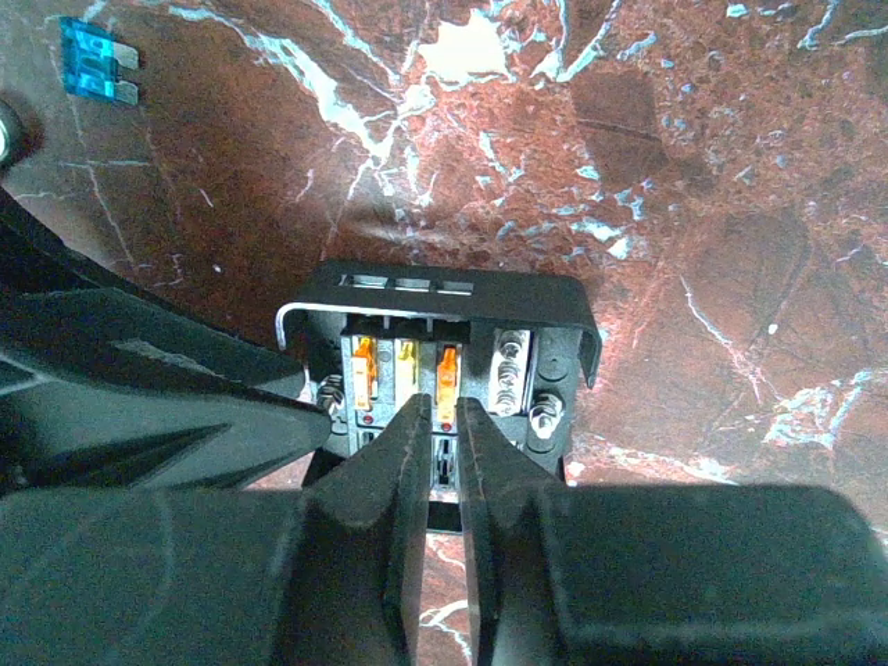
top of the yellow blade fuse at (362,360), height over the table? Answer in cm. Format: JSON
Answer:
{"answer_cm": 3.2}
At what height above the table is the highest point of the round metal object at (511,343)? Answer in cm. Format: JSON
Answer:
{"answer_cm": 2.7}
